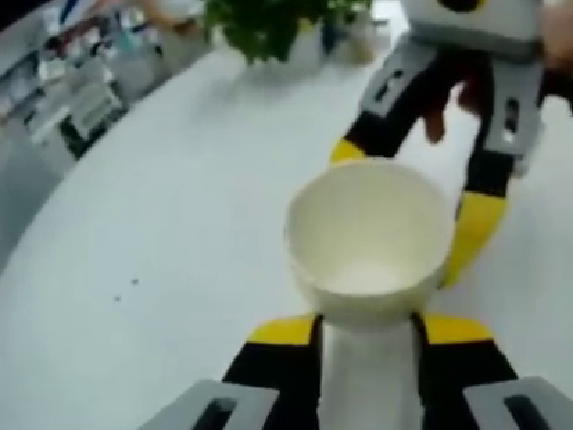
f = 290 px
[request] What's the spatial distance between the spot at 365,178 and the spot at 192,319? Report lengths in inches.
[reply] 9 in
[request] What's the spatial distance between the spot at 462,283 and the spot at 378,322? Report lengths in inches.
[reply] 5 in
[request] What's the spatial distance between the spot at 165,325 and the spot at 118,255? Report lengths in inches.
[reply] 6 in
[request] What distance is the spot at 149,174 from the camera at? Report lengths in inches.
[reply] 19 in
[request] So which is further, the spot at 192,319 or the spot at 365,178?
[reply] the spot at 192,319
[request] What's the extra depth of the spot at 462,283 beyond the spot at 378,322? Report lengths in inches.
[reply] 4 in
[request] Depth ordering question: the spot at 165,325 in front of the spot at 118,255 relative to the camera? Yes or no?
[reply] yes
